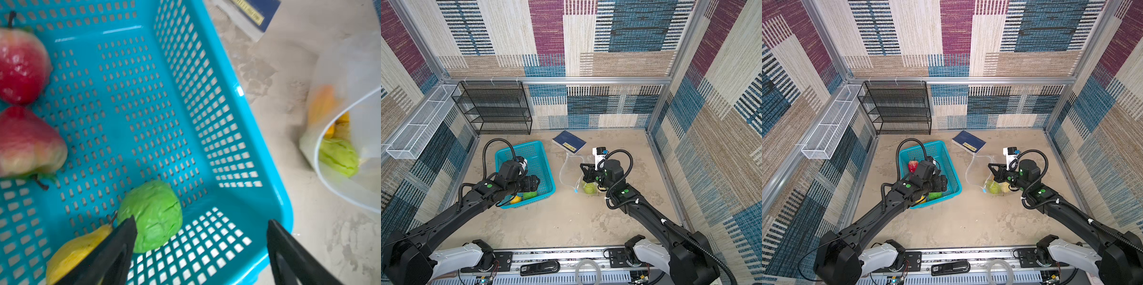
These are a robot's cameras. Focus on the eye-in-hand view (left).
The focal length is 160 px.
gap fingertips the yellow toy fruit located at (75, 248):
5.6 inches
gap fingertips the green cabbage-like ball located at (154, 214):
3.1 inches
